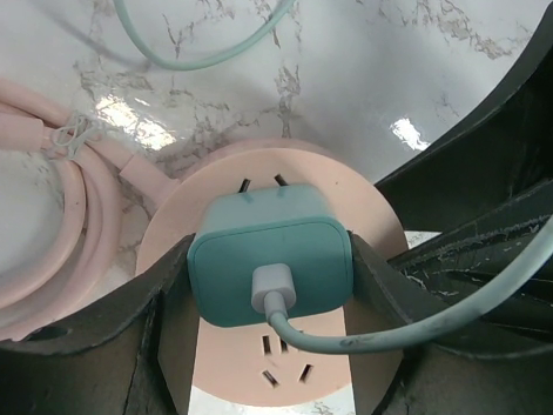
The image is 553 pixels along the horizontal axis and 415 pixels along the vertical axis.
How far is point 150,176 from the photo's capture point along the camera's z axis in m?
0.185

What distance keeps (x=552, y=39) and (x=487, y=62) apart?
116 mm

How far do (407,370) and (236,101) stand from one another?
0.487ft

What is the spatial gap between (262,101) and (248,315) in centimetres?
10.9

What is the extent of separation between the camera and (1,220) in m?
0.162

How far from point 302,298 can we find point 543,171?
125 millimetres

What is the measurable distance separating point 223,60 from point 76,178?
0.249ft

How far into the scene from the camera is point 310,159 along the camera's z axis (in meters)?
0.156

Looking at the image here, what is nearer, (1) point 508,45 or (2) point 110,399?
(2) point 110,399

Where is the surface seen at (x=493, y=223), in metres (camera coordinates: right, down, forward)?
(0.065, 0.005, 0.138)

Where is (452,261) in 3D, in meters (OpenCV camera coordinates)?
(0.056, 0.017, 0.146)

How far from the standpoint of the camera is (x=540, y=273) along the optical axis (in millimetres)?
143

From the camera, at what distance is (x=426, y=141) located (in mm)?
257

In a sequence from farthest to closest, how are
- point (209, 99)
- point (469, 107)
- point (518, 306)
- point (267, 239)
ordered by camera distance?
point (469, 107)
point (209, 99)
point (518, 306)
point (267, 239)

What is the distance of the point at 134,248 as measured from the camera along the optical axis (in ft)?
0.613

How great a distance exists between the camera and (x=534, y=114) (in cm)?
17.4

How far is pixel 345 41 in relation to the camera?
22.1cm

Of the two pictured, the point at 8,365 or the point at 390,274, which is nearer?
the point at 8,365

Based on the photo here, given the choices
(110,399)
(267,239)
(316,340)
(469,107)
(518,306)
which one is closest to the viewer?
(110,399)

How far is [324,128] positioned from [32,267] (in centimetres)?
13.9

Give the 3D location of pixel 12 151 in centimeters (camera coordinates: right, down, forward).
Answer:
(-9.3, -2.0, 16.0)

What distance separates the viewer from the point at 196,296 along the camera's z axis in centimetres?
12.4

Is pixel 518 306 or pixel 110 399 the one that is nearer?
pixel 110 399
